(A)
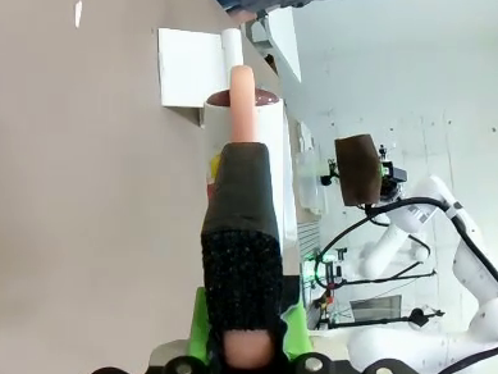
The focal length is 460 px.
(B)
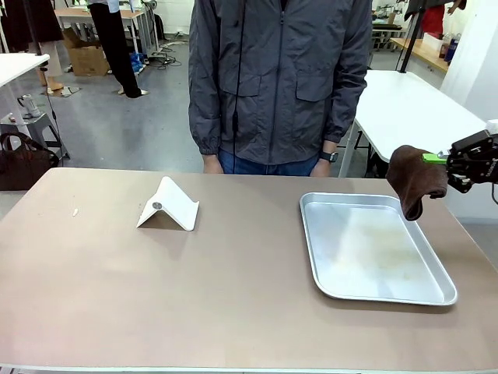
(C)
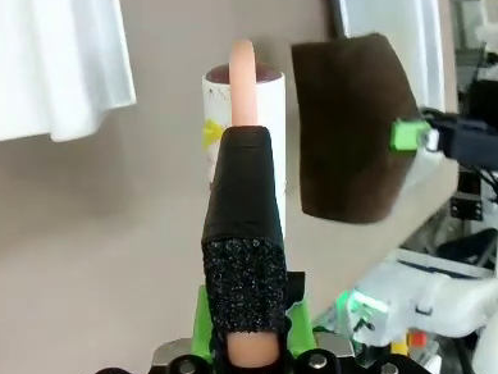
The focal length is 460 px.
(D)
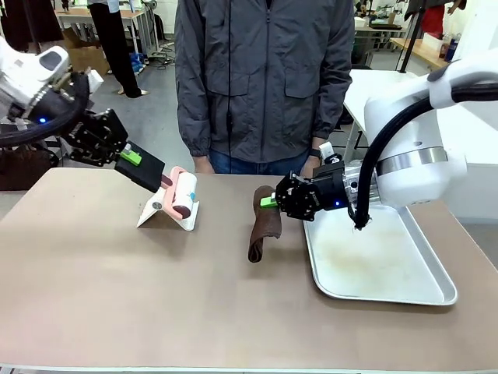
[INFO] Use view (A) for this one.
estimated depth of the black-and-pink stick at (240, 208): 0.12 m.
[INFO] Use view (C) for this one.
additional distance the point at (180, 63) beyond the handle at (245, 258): 0.28 m.
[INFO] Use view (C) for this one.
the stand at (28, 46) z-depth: 0.23 m.
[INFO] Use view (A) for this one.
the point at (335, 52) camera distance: 3.98 m.
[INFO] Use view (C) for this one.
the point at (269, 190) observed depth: 0.13 m.
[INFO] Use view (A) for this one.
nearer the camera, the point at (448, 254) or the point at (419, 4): The point at (419, 4).
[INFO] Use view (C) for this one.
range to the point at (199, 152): 0.42 m.
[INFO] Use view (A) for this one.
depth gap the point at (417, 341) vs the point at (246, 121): 0.88 m.
